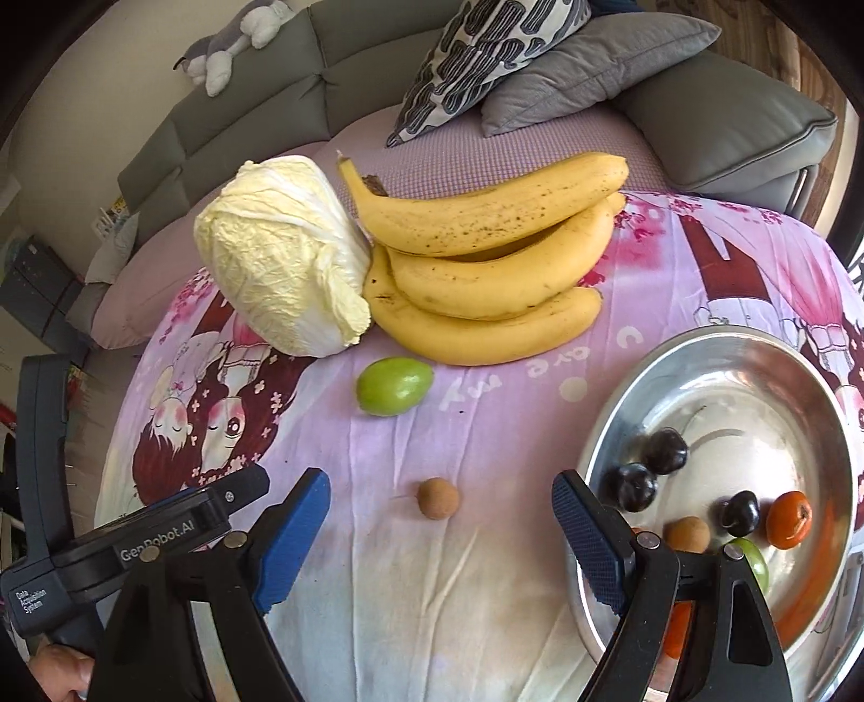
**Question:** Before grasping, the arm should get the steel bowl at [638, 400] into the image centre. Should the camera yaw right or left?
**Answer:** right

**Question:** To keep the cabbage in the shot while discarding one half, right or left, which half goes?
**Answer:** right

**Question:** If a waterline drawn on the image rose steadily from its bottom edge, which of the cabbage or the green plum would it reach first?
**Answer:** the green plum

